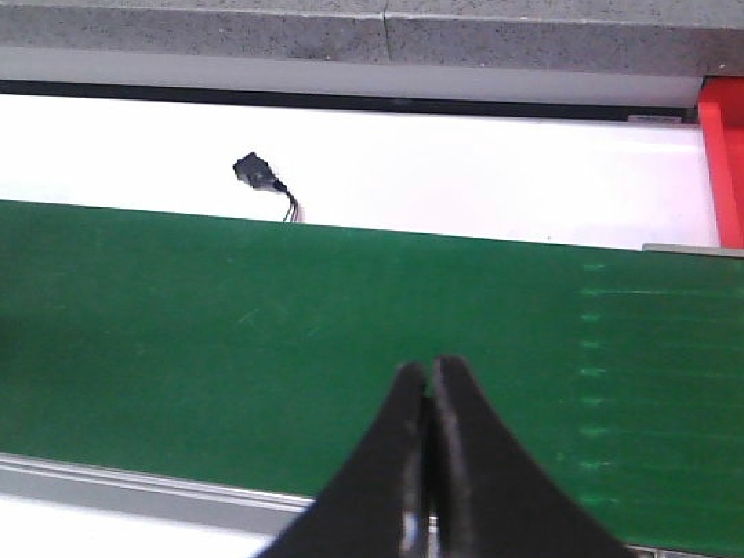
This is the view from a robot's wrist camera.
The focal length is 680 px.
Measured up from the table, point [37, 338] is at 7.0 cm.
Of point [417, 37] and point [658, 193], point [658, 193] is lower.
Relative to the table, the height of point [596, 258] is 7.0 cm.
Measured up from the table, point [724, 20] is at 9.3 cm.
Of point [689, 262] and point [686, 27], point [686, 27] is higher.
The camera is 36.4 cm above the table.
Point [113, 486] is 5.8 cm above the table.
